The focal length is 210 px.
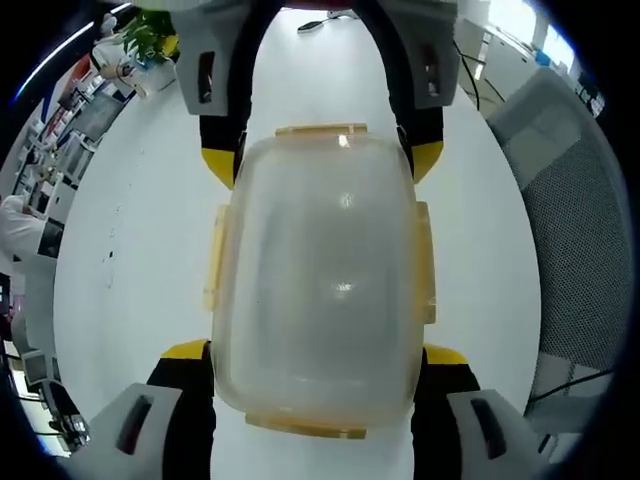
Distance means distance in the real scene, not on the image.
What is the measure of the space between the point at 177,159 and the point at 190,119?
10.5cm

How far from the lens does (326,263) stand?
0.114m

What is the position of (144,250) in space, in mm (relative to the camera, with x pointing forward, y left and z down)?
(210, 225, 3)

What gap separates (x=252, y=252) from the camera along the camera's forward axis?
0.121 m

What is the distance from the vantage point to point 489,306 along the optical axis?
0.462 feet

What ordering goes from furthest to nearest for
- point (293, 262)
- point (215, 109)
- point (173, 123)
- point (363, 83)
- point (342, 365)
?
point (173, 123)
point (363, 83)
point (293, 262)
point (342, 365)
point (215, 109)

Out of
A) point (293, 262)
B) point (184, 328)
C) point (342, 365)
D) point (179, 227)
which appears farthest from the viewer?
point (179, 227)

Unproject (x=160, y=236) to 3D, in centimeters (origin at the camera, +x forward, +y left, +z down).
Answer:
(21.0, 19.3, -1.4)

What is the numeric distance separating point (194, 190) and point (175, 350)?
0.204 metres

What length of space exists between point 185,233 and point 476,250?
300 mm

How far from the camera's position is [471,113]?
20.6 cm

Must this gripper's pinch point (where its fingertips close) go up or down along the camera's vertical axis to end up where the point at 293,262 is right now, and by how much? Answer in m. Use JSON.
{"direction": "up", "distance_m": 0.042}

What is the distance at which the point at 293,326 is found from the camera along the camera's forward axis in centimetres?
10.4

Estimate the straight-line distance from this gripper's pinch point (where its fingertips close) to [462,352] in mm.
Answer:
135

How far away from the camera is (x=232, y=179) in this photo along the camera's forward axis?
115 millimetres

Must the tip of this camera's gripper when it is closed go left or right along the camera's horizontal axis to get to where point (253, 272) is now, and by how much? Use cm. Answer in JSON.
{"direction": "left", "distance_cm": 3.3}

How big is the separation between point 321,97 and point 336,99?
0.022m

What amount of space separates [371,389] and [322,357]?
0.032 m

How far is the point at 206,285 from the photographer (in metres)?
0.180

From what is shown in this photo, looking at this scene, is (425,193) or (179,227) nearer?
(425,193)

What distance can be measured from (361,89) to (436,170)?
6.51 inches

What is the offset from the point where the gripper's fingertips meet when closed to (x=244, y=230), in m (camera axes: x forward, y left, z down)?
(0.001, 0.042, -0.061)

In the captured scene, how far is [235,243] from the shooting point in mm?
123

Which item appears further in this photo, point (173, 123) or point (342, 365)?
point (173, 123)

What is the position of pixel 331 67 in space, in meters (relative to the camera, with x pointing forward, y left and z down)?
(0.266, -0.026, -0.310)

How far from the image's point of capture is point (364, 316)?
101 mm

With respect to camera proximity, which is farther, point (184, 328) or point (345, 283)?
point (184, 328)
